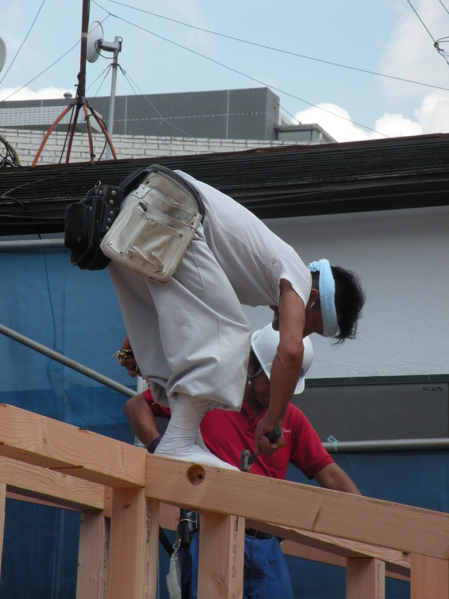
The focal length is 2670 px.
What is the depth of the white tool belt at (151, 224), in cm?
752.0
